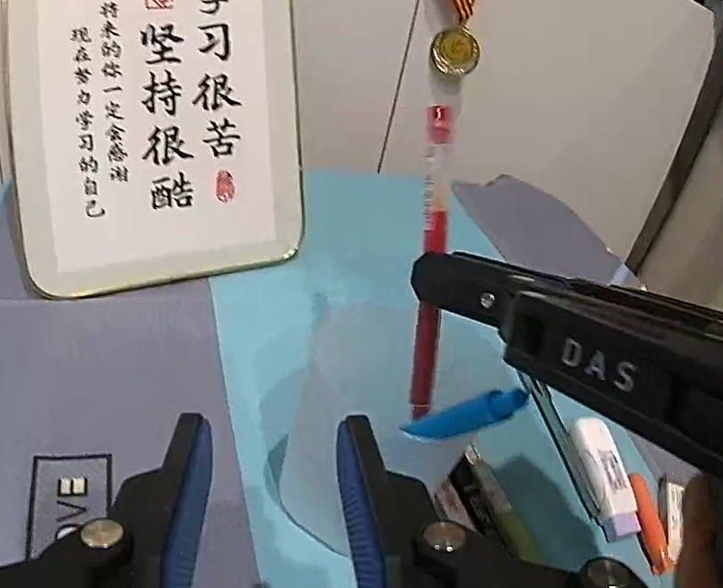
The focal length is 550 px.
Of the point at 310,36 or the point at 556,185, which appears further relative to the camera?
the point at 556,185

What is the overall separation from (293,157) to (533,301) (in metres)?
0.283

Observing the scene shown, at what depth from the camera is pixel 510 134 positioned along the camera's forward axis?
745mm

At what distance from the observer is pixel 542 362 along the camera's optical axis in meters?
0.110

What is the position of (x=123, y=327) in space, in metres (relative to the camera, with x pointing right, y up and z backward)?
(-0.139, -0.020, -0.298)

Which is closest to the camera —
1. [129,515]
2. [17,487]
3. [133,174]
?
[129,515]

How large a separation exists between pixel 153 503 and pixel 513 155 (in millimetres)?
774

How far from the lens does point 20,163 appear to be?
26.6 cm

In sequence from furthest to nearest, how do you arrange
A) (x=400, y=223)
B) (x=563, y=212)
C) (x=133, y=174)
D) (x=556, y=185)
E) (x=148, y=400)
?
(x=556, y=185)
(x=563, y=212)
(x=400, y=223)
(x=133, y=174)
(x=148, y=400)

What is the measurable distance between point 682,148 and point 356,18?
2.072 ft

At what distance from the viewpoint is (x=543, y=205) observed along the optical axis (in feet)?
1.915

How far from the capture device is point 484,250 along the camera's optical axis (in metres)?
0.466

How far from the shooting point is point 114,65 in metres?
0.284

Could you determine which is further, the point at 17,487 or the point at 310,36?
the point at 310,36

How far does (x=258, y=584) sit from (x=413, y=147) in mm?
626

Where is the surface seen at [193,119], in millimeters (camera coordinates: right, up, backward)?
(-104, 111, -321)

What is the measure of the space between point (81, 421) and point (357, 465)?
20.0 cm

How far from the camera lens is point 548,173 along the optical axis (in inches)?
31.59

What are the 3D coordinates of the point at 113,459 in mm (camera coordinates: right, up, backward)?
(-115, -79, -230)

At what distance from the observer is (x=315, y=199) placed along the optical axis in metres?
0.468

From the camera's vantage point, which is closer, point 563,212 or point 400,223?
point 400,223

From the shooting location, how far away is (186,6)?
299 mm

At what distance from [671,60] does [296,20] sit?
1.954ft
